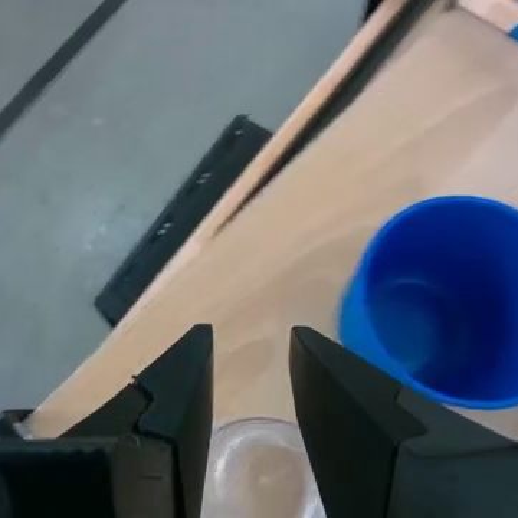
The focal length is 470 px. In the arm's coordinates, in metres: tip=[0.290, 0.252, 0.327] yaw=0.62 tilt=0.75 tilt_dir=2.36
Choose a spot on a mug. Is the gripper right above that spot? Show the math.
Mug: at (465, 304)
Where the gripper would land: (276, 411)
Offset right in the image: about 0.106 m
Offset up in the image: about 0.050 m
Image right, in the arm's axes = (cos(yaw), sin(yaw)) = (cos(0.62), sin(0.62)) = (0.814, 0.581)
Image up, in the arm's axes = (-sin(yaw), cos(yaw)) = (-0.581, 0.814)
Move = offset right * image right + offset up * image up = 0.106 * (0.814, 0.581) + 0.050 * (-0.581, 0.814) = (0.057, 0.102) m
Goal = tip + move = (0.290, 0.252) + (0.057, 0.102) = (0.347, 0.354) m
Distance to move = sqrt(0.057^2 + 0.102^2) = 0.117 m
Lined up (within 0.02 m)? 0.117 >= 0.02, so no
